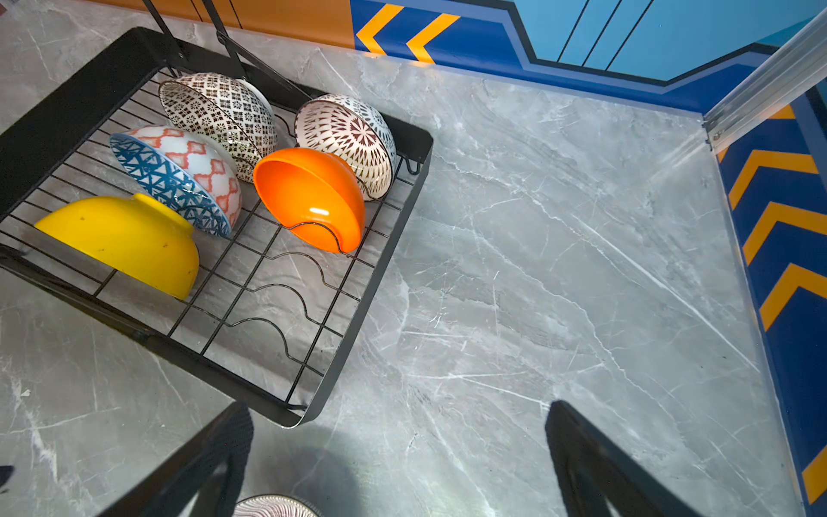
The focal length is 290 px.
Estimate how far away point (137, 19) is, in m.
0.476
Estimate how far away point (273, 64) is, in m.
0.448
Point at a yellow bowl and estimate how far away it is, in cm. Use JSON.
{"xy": [133, 234], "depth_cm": 22.9}
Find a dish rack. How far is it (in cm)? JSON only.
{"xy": [265, 325], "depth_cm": 30.4}
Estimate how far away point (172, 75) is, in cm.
41.3
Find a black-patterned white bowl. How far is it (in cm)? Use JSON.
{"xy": [340, 126], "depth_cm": 27.1}
